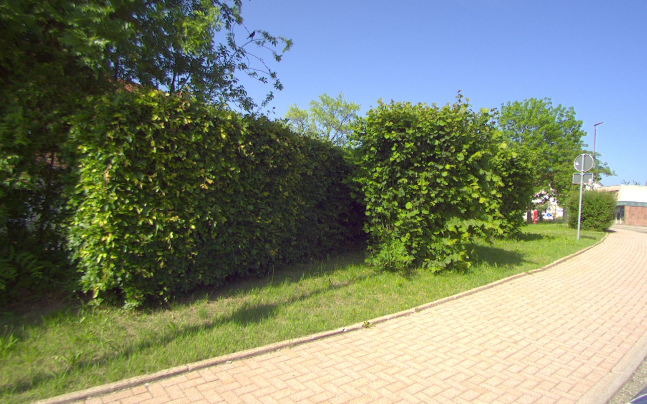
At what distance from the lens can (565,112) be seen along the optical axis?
35.8 meters

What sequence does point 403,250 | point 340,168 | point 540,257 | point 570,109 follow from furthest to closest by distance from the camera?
point 570,109
point 540,257
point 340,168
point 403,250

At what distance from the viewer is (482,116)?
278 inches

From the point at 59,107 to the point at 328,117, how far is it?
160 ft

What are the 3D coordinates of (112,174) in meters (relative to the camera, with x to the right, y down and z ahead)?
(-2.17, -0.27, 4.18)

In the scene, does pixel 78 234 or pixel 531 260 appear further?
pixel 531 260

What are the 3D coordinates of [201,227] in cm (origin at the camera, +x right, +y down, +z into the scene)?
(-148, 30, 498)

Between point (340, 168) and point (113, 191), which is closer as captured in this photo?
point (113, 191)

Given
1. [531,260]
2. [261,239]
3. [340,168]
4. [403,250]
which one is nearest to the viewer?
[261,239]

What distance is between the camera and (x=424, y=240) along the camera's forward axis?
736 centimetres

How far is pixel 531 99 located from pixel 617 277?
3457 cm

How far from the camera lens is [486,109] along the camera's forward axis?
26.1 ft

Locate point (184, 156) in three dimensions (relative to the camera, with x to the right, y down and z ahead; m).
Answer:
(-1.63, -0.51, 4.76)

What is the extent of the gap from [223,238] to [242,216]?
0.42 m

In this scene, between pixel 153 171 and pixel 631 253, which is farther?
pixel 631 253

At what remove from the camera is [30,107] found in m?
4.62

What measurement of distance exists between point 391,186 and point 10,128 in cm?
548

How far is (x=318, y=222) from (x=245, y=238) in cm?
301

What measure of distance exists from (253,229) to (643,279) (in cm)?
785

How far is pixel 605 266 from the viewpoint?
9851 millimetres

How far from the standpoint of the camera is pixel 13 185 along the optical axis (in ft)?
14.3

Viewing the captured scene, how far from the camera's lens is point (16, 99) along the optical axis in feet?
14.6

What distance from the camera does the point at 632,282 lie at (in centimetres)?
813
